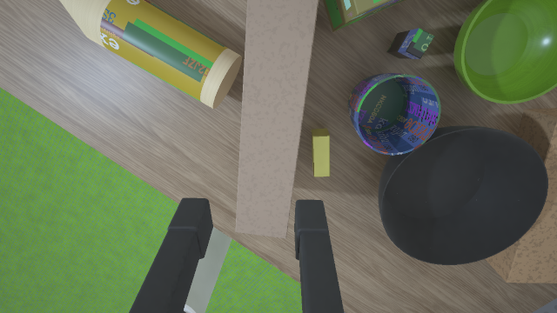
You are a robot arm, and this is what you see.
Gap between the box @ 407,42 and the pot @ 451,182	8 cm
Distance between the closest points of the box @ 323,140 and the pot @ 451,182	6 cm
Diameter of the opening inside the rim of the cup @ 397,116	7 cm
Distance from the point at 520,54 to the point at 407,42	15 cm
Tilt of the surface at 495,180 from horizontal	67°
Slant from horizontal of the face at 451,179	0°
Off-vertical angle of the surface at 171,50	78°
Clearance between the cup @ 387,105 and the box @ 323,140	3 cm
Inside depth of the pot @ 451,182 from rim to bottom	7 cm
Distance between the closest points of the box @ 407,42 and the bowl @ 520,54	3 cm
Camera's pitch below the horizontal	69°
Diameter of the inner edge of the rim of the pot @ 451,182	17 cm
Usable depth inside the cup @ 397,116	7 cm
